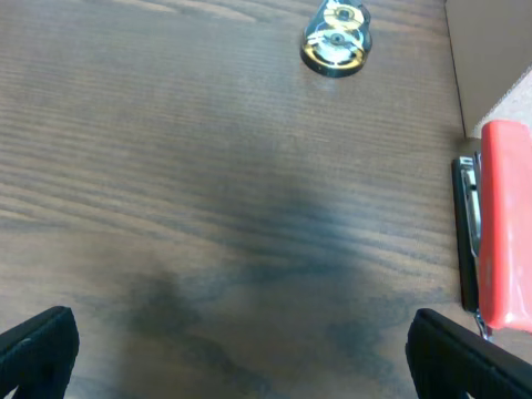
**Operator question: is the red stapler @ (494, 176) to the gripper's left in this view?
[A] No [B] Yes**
[A] No

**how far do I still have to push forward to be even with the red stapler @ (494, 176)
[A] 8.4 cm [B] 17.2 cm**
[A] 8.4 cm

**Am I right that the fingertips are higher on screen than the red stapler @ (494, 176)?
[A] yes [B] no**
[B] no

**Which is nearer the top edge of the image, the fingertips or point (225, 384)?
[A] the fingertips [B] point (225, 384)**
[A] the fingertips

